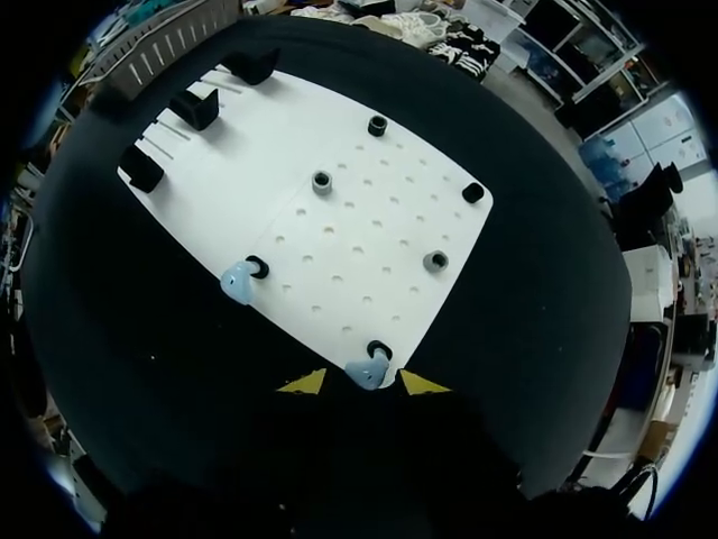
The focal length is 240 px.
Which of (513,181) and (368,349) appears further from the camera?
(513,181)

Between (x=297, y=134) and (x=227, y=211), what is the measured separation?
0.070m

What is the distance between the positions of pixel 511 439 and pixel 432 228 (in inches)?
7.77

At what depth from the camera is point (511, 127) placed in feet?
0.595

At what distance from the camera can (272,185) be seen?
0.129 metres

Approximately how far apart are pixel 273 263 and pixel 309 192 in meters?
0.047

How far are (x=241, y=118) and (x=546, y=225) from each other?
0.915 ft

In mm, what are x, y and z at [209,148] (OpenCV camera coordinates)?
(-112, -96, 124)

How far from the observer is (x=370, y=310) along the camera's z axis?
0.131 meters

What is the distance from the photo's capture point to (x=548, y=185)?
180 millimetres

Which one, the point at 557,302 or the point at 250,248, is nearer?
the point at 250,248

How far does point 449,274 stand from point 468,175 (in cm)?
7.8

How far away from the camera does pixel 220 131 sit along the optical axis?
12.6 centimetres

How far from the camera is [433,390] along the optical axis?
0.307 feet

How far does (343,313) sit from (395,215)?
66 mm

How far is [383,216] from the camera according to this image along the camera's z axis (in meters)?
0.137

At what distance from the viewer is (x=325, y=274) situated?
5.09 inches

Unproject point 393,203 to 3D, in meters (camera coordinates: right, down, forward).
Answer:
(0.018, -0.048, 0.139)

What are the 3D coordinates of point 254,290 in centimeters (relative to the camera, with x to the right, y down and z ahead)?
(-6.2, 0.5, 12.3)

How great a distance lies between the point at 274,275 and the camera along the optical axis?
0.125 meters
